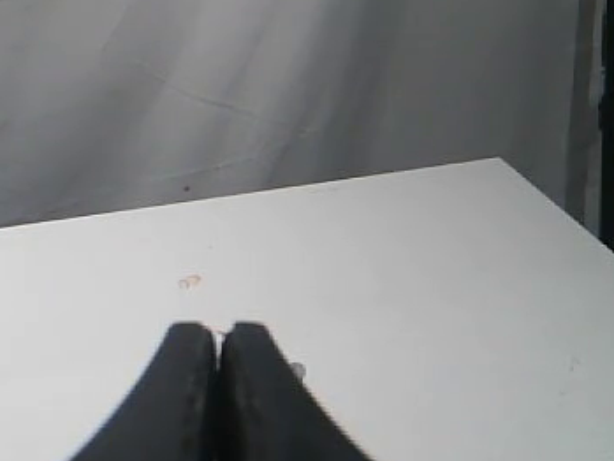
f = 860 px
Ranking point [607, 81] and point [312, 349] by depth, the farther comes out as point [607, 81].
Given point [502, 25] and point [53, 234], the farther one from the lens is point [502, 25].
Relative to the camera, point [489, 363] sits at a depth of 48.2 cm.
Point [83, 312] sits 54.3 cm from the camera.
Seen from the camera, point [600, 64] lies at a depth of 99.4 cm.
